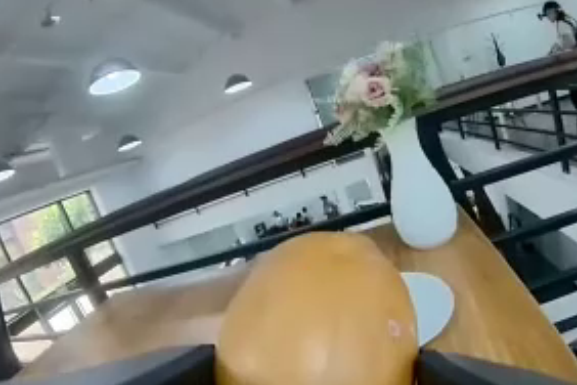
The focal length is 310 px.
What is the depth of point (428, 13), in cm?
524.3
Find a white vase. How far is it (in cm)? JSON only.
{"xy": [422, 199], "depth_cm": 45.1}
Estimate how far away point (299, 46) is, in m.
5.861
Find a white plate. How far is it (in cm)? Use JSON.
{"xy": [430, 297], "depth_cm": 33.7}
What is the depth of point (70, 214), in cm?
606.5
